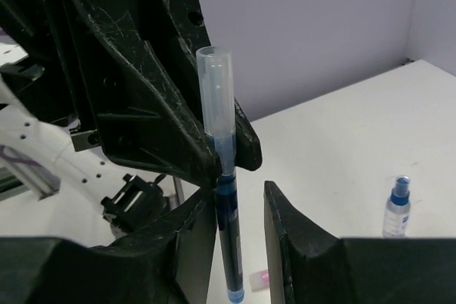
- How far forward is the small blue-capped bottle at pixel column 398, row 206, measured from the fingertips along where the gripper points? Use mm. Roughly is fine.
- About 121 millimeters
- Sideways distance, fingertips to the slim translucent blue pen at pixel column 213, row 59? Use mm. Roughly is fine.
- 6 millimeters to the left
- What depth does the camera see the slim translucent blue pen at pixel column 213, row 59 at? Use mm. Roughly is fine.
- About 94 millimeters
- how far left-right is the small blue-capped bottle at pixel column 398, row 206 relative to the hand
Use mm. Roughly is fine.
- 201 millimeters to the right
